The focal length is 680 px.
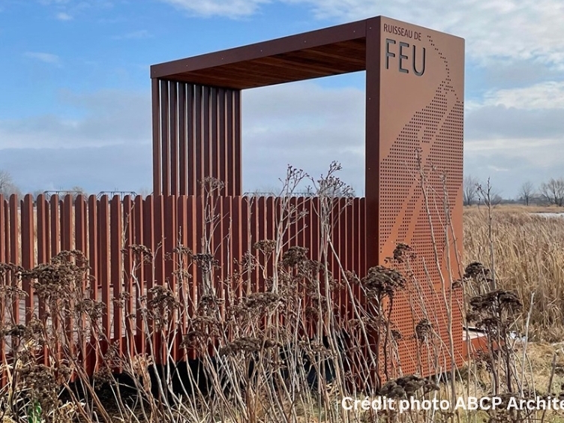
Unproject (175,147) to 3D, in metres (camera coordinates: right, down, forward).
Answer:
(-1.35, -0.82, 8.58)

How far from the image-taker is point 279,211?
609 cm

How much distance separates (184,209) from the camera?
213 inches

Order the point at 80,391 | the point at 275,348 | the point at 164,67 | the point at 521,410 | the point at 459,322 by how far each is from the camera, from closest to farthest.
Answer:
the point at 521,410, the point at 275,348, the point at 80,391, the point at 459,322, the point at 164,67

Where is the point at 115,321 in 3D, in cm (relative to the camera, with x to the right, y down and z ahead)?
(-123, 81, 497)

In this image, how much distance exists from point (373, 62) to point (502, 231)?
4970mm

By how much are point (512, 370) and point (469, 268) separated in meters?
0.46

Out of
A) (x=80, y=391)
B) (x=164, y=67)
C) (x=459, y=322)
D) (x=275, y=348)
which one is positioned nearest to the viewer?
(x=275, y=348)

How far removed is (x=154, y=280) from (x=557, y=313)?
504 cm

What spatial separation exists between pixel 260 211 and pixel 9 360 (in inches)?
95.0

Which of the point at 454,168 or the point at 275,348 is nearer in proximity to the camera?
the point at 275,348

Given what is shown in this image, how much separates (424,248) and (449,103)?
1.50 m

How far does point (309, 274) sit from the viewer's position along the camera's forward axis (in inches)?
124

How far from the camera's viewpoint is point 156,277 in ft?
17.5

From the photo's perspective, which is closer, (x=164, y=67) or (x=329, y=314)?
(x=329, y=314)

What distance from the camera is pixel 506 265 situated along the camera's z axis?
8.72m

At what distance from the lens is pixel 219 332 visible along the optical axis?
2849 mm

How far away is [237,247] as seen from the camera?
19.2 ft

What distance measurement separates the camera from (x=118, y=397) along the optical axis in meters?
2.99

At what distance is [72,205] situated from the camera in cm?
484

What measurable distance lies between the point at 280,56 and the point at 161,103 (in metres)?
2.18

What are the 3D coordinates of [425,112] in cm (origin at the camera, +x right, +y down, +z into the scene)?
(137, -95, 650)

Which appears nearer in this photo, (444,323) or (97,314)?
(97,314)
